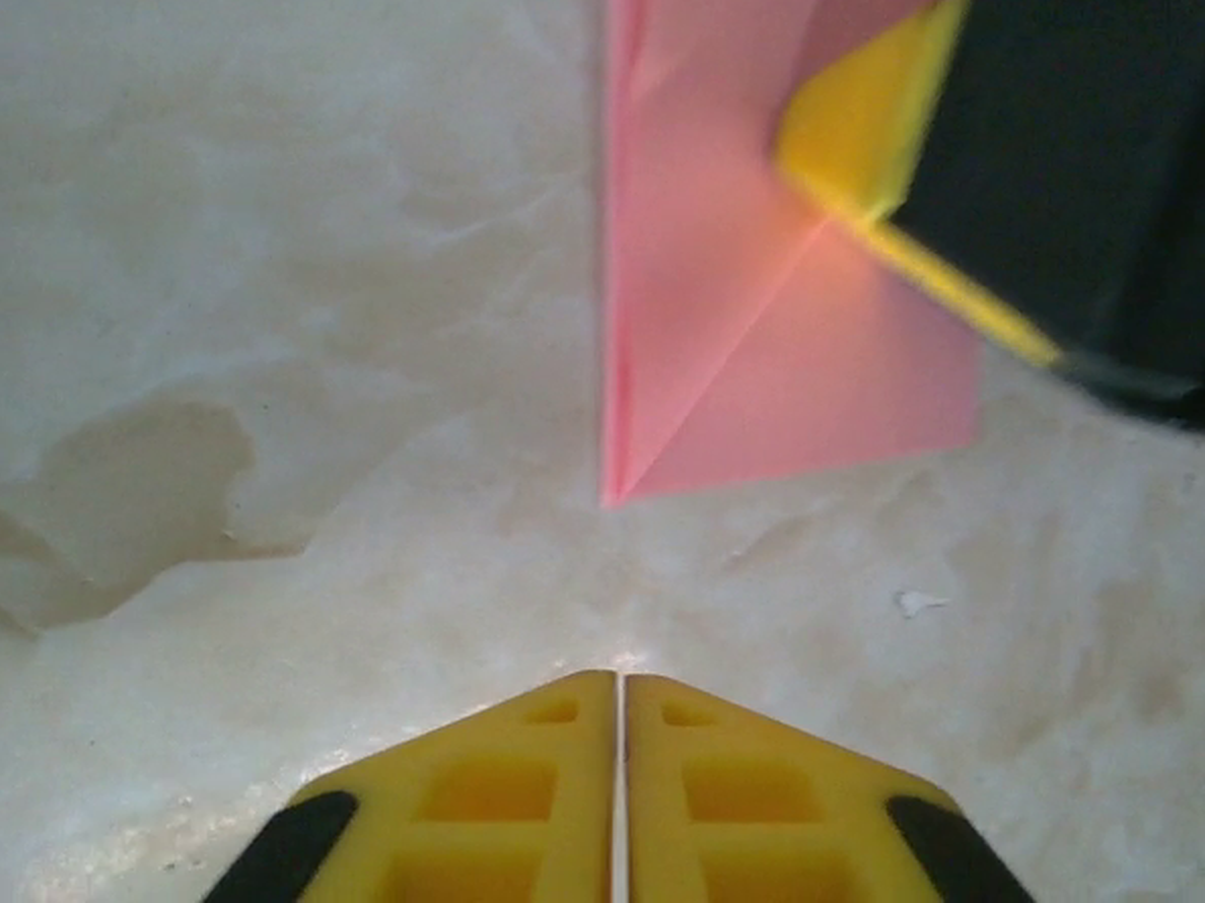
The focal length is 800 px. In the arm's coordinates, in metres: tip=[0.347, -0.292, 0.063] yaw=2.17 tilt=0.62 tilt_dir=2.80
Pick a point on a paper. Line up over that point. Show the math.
Paper: pixel (771, 354)
Going straight down, the gripper lands at: (481, 598)
Offset right in the image ~ 0.058 m
Offset up in the image ~ 0.041 m
Image right, in the arm's axes = (cos(yaw), sin(yaw)) = (cos(2.17), sin(2.17)) = (-0.564, 0.826)
Image up, in the arm's axes = (-sin(yaw), cos(yaw)) = (-0.826, -0.564)
Move = offset right * image right + offset up * image up = 0.058 * (-0.564, 0.826) + 0.041 * (-0.826, -0.564) = (-0.067, 0.025) m
New position = tip + move = (0.347, -0.292) + (-0.067, 0.025) = (0.280, -0.267) m
Distance to move = sqrt((-0.067)**2 + 0.025**2) = 0.072 m
Already lined up (within 0.02 m)? 0.072 >= 0.02, so no
